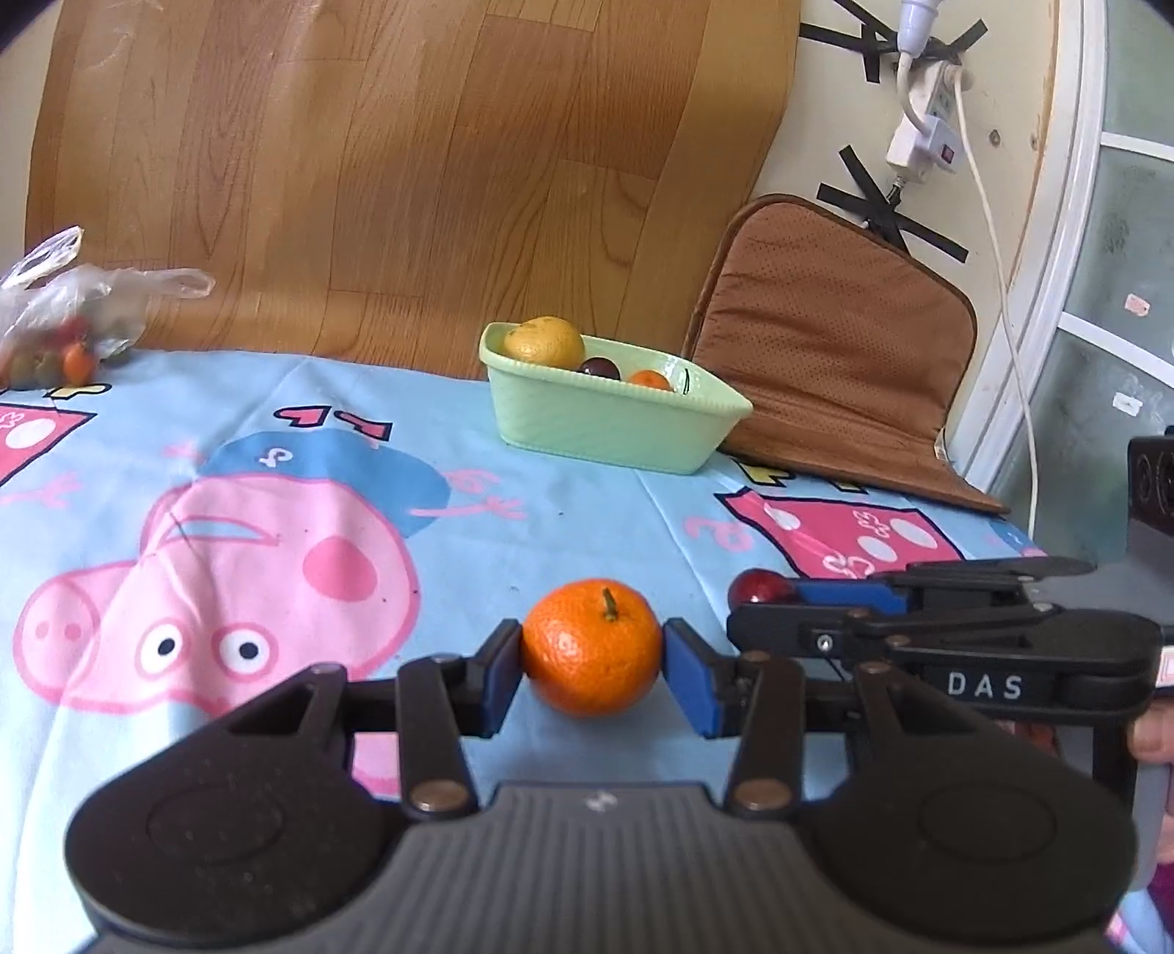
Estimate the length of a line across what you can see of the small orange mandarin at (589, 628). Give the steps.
Physical span ~ 3.9 cm
Edge pixels: (583, 579), (601, 716)
Span in the image = sqrt((601 - 583)**2 + (716 - 579)**2) = 138 px
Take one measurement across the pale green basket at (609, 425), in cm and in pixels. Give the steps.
Physical span ~ 15.0 cm
Edge pixels: (490, 381), (735, 423)
Span in the image = sqrt((735 - 490)**2 + (423 - 381)**2) = 249 px
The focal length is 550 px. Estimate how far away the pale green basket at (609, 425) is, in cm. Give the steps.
Distance = focal length * physical span / span in the image = 550 * 15.0 / 249 = 33.1 cm
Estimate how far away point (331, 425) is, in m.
0.29
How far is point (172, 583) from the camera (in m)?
0.15
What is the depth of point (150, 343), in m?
0.33
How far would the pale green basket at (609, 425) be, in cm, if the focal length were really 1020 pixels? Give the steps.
Distance = focal length * physical span / span in the image = 1020 * 15.0 / 249 = 61.4 cm
